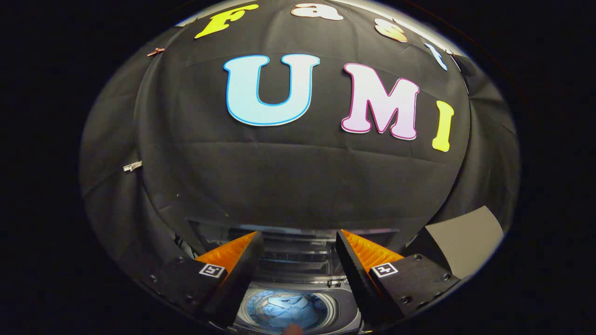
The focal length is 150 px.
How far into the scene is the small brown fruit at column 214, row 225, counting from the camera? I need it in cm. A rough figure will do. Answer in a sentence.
I'd need a view that shows the small brown fruit, and this one doesn't.
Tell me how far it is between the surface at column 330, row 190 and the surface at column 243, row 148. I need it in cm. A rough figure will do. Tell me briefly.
38 cm or so.
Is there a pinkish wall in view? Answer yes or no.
No
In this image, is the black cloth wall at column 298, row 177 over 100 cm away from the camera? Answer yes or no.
No
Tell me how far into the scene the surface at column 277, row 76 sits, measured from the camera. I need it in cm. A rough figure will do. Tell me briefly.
42 cm, roughly.
